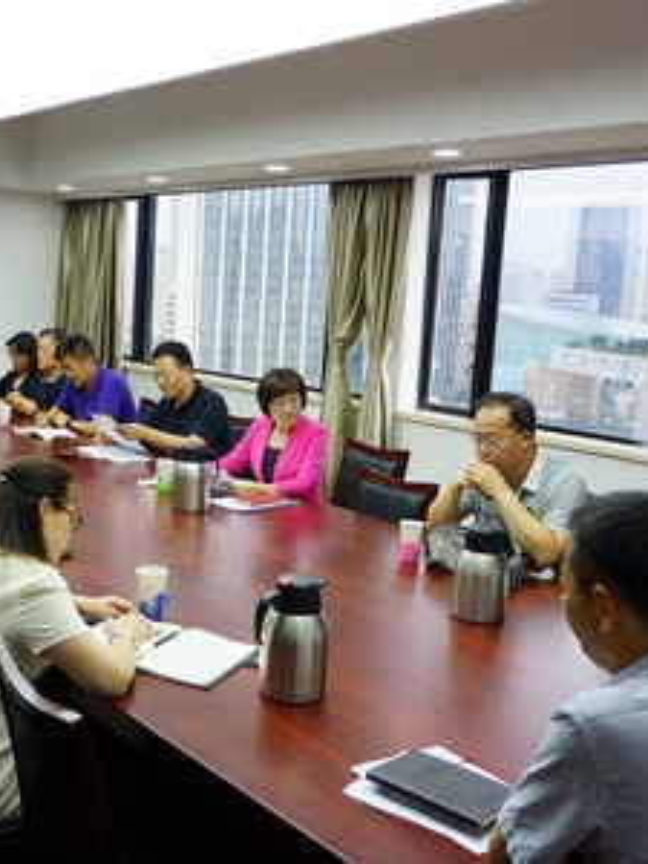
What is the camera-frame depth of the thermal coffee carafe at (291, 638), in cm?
202.9
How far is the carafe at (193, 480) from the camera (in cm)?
368.3
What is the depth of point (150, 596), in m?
2.438
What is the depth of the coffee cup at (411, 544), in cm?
305.5
